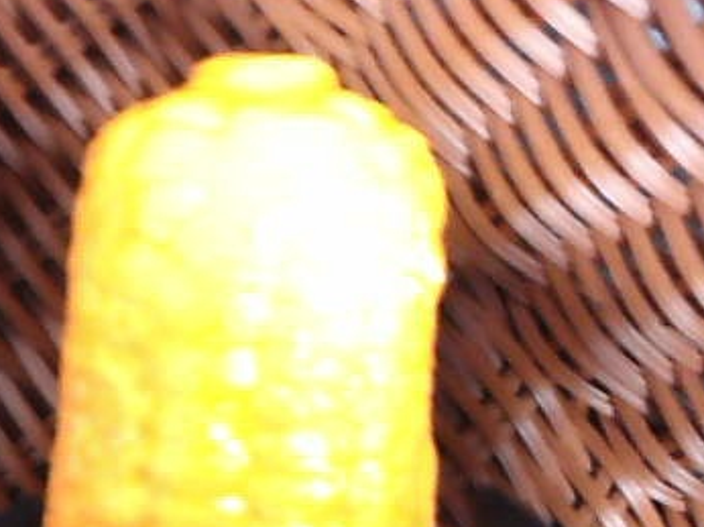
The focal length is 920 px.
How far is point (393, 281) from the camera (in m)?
0.094
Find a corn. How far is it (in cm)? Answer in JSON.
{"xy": [241, 501], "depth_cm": 8.8}
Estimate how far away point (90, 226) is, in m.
0.095
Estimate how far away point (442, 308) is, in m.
0.145
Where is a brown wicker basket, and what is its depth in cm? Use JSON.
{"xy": [635, 33], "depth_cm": 10.6}
